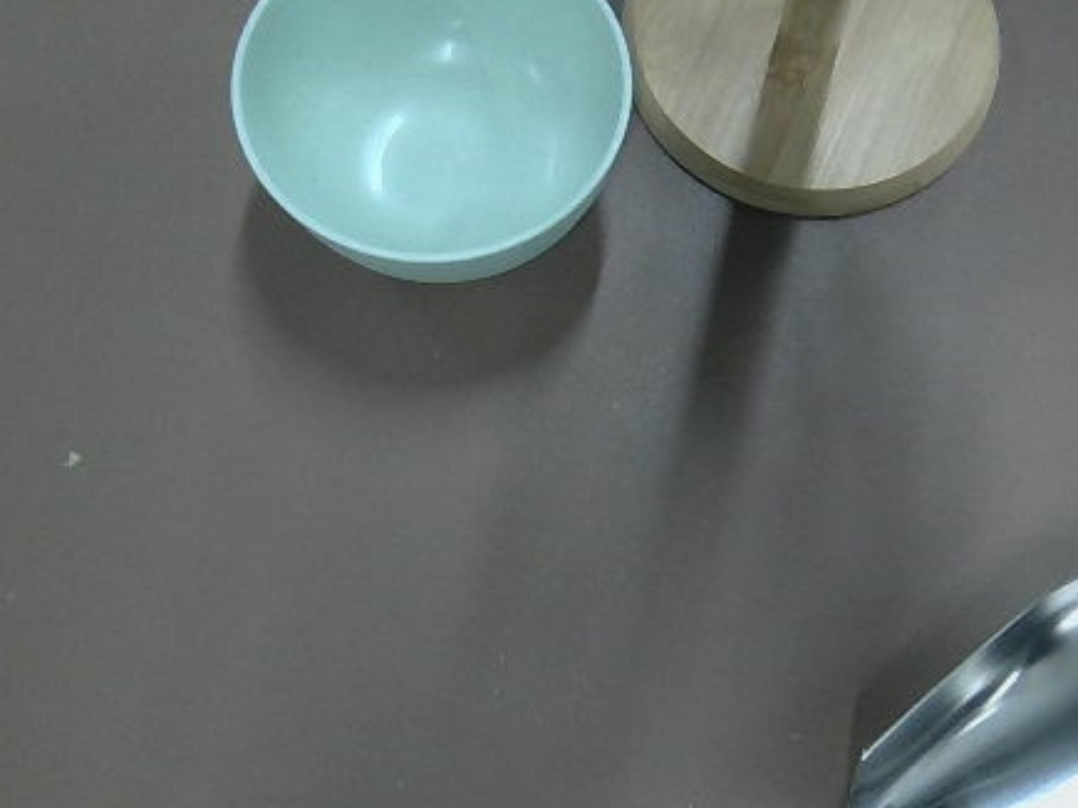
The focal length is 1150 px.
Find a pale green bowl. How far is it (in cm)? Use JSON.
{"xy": [432, 105], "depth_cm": 43.5}
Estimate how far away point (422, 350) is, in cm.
42.5
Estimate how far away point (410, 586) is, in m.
0.405
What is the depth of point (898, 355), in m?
0.433
